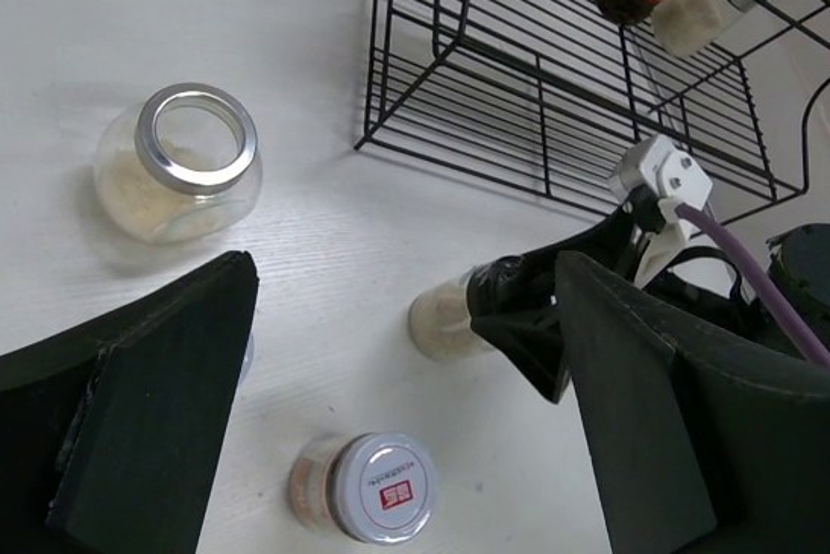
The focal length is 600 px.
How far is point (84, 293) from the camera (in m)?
0.374
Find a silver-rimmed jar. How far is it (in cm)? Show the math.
Pixel: (178, 158)
Edge pixels: (96, 183), (257, 143)
Size in the image = sqrt((257 - 96)^2 + (183 - 143)^2) = 166 px
Physical size ≈ 10.5 cm
Distance from the camera = focal length * physical size / size in the image = 600 * 10.5 / 166 = 38.0 cm
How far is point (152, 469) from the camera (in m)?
0.092
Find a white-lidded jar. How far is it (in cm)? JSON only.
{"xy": [364, 489], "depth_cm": 32.8}
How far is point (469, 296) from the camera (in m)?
0.425
